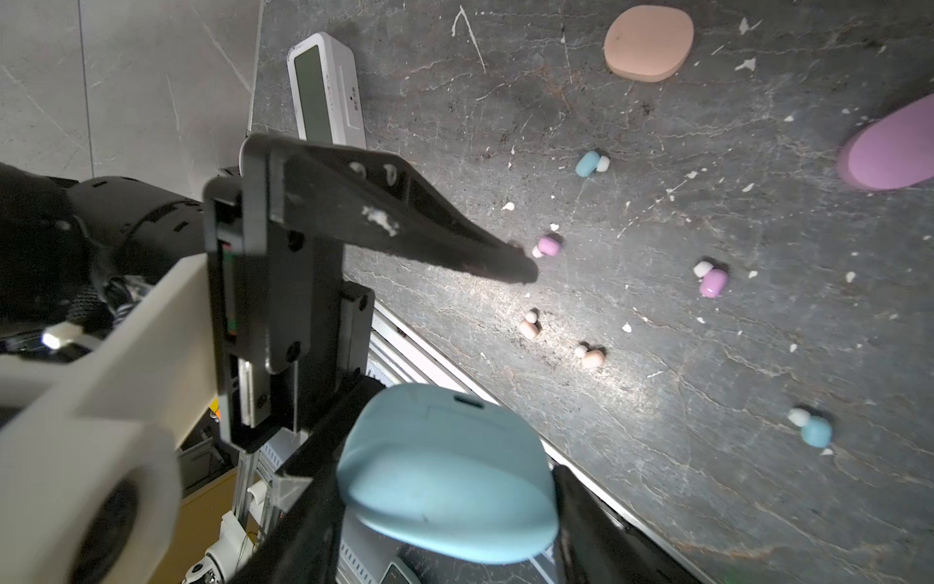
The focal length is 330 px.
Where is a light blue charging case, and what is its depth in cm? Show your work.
Pixel: (445, 479)
Edges: (346, 439), (556, 507)
Apparent span = √((556 - 346)² + (507 - 439)²) = 221 px
Real span ≈ 5.4 cm
Distance = focal length × real span / apparent span = 330 × 5.4 / 221 = 8.1 cm
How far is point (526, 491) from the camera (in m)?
0.078
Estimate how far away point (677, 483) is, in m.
0.308
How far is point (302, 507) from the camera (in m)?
0.076
